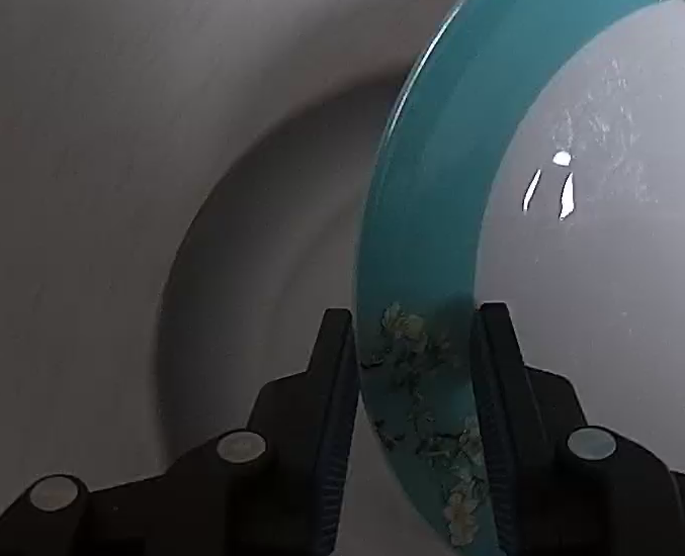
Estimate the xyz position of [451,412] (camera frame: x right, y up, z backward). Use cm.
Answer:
(2.1, -2.7, -11.9)

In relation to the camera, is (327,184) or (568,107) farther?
(327,184)

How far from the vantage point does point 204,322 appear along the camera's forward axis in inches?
7.23

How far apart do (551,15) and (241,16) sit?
0.372 feet

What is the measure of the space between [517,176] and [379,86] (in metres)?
0.09

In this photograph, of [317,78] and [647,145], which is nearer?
[647,145]

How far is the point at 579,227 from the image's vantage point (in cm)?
12.0

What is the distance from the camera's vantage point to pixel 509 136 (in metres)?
0.11

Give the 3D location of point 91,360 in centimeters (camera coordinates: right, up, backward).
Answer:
(-7.8, -2.8, -18.2)

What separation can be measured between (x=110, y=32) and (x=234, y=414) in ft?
0.42

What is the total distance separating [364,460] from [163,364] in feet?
0.22

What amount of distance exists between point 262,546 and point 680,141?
0.12 meters

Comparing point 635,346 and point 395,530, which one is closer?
point 635,346

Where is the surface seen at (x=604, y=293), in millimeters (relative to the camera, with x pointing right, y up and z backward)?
(54, -5, -123)

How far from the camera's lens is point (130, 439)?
0.595 feet

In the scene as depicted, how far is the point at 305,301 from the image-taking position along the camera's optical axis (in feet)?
0.61

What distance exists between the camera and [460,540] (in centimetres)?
12.0

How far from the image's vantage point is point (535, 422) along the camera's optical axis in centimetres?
8.2

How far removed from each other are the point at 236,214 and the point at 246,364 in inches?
1.76

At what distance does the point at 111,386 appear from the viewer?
0.18 meters

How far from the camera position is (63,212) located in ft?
0.60
